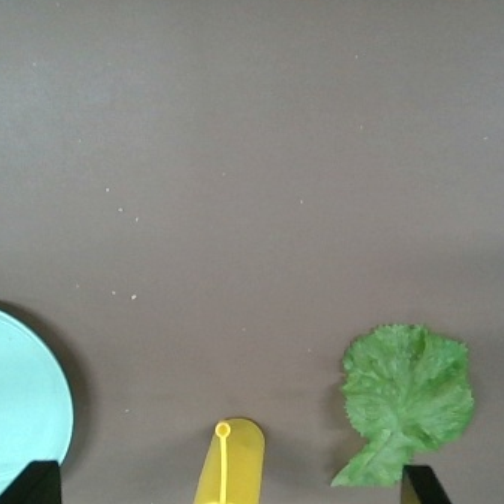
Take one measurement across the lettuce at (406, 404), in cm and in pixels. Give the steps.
Physical size ≈ 14.4 cm
Endpoints: (400, 479), (413, 325)
Apparent size = √((413 - 400)² + (479 - 325)²) = 155 px
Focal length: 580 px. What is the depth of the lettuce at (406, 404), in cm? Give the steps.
Depth = focal length · physical size / apparent size = 580 · 14.4 / 155 = 53.9 cm
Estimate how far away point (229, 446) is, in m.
0.480
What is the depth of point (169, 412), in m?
0.528
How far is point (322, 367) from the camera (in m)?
0.515
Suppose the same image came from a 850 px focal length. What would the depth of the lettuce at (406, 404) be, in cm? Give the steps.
Depth = focal length · physical size / apparent size = 850 · 14.4 / 155 = 79.0 cm
